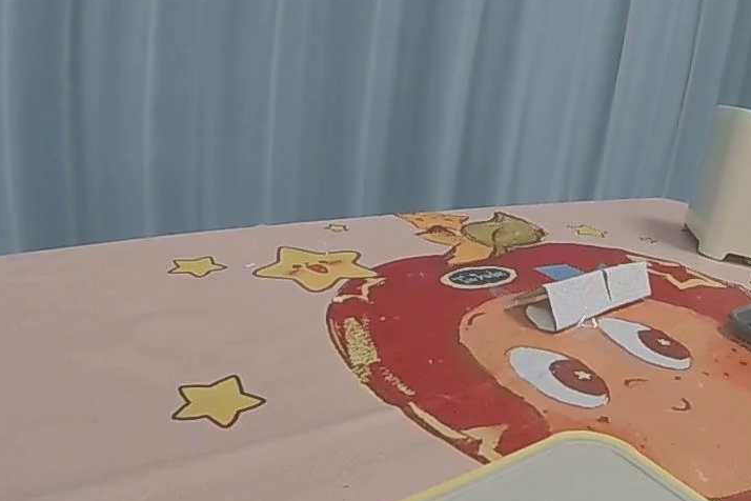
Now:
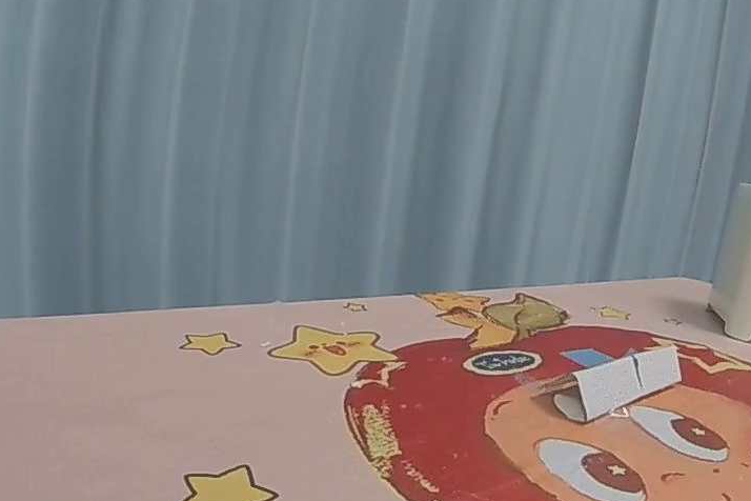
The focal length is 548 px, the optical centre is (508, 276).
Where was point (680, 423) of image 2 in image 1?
[646, 334]
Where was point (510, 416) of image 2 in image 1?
[484, 326]
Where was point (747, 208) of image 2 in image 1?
[723, 131]
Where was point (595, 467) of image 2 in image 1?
[562, 373]
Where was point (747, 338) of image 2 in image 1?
[720, 256]
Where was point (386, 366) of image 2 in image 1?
[366, 282]
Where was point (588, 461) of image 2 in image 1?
[556, 367]
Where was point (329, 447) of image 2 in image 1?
[313, 357]
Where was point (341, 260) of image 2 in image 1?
[324, 177]
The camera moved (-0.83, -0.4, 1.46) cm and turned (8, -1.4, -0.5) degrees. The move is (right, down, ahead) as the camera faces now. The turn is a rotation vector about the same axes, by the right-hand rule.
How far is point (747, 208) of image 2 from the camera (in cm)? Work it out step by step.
In image 1: (723, 131)
Lens distortion: too large to triangulate
Depth by eye ≈ 55.3 cm
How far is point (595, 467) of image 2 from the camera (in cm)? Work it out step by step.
In image 1: (562, 373)
Lens distortion: too large to triangulate
Depth by eye ≈ 25.9 cm
